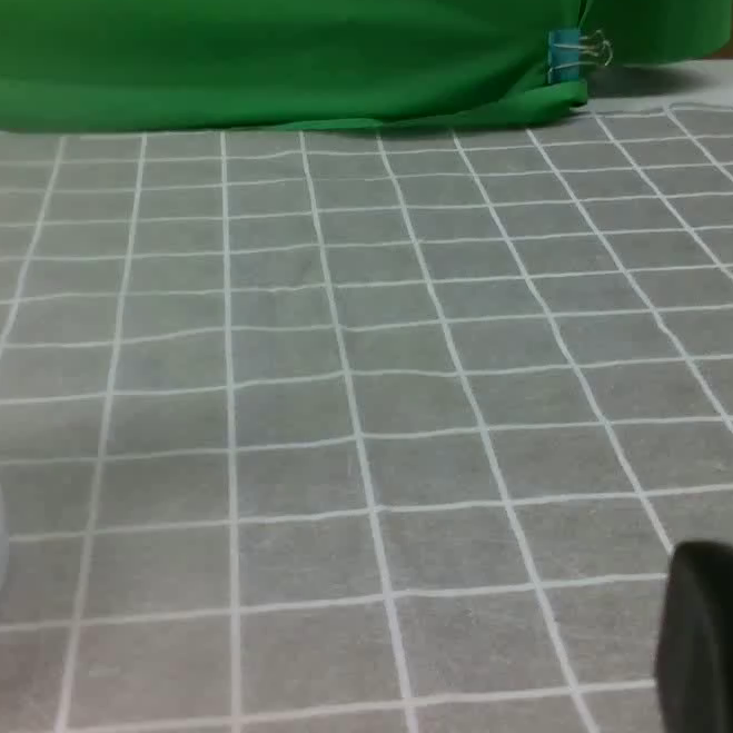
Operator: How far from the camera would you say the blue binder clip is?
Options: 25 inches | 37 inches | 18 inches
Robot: 25 inches
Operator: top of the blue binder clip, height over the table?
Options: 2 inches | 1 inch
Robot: 2 inches
